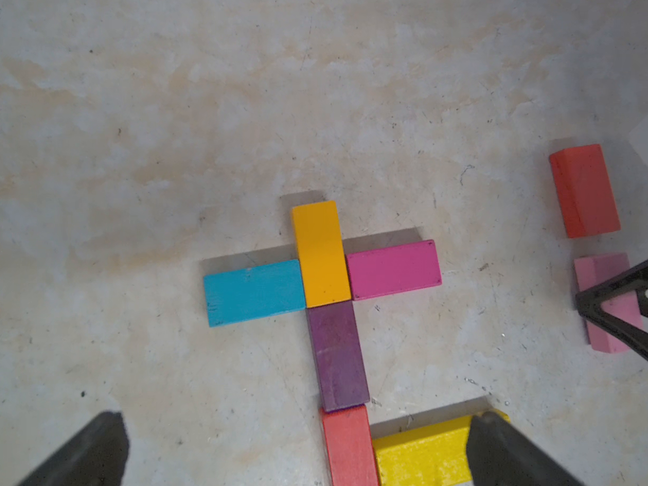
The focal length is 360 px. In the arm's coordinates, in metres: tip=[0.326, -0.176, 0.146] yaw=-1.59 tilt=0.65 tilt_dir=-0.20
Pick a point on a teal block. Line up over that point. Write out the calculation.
Teal block: at (253, 292)
Spot straight below the gripper: (257, 339)
Error right in the picture ≈ -0.004 m
Error up in the picture ≈ 0.028 m
Picture right, in the arm's axes = (cos(yaw), sin(yaw)) = (cos(-1.59), sin(-1.59)) = (-0.019, -1.000)
Picture up, in the arm's axes = (-sin(yaw), cos(yaw)) = (1.000, -0.019)
Move = error right · picture right + error up · picture up = -0.004 · (-0.019, -1.000) + 0.028 · (1.000, -0.019) = (0.028, 0.003) m
New position = tip + move = (0.326, -0.176) + (0.028, 0.003) = (0.354, -0.173) m
Distance to move = √(0.028² + 0.003²) = 0.028 m
Lined up to begin with (within 0.02 m)? 0.028 ≥ 0.02, so no
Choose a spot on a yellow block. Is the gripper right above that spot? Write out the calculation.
Yellow block: at (417, 460)
Spot straight below the gripper: (257, 339)
Error right in the picture ≈ 0.096 m
Error up in the picture ≈ -0.066 m
Picture right, in the arm's axes = (cos(yaw), sin(yaw)) = (cos(-1.59), sin(-1.59)) = (-0.019, -1.000)
Picture up, in the arm's axes = (-sin(yaw), cos(yaw)) = (1.000, -0.019)
Move = error right · picture right + error up · picture up = 0.096 · (-0.019, -1.000) + (-0.066) · (1.000, -0.019) = (-0.068, -0.095) m
New position = tip + move = (0.326, -0.176) + (-0.068, -0.095) = (0.258, -0.271) m
Distance to move = √((-0.068)² + (-0.095)²) = 0.117 m
Lined up (within 0.02 m)? 0.117 ≥ 0.02, so no
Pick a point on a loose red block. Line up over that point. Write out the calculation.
Loose red block: at (585, 191)
Spot straight below the gripper: (257, 339)
Error right in the picture ≈ 0.224 m
Error up in the picture ≈ 0.090 m
Picture right, in the arm's axes = (cos(yaw), sin(yaw)) = (cos(-1.59), sin(-1.59)) = (-0.019, -1.000)
Picture up, in the arm's axes = (-sin(yaw), cos(yaw)) = (1.000, -0.019)
Move = error right · picture right + error up · picture up = 0.224 · (-0.019, -1.000) + 0.090 · (1.000, -0.019) = (0.086, -0.226) m
New position = tip + move = (0.326, -0.176) + (0.086, -0.226) = (0.412, -0.402) m
Distance to move = √(0.086² + (-0.226)²) = 0.242 m
Lined up to begin with (within 0.02 m)? 0.242 ≥ 0.02, so no
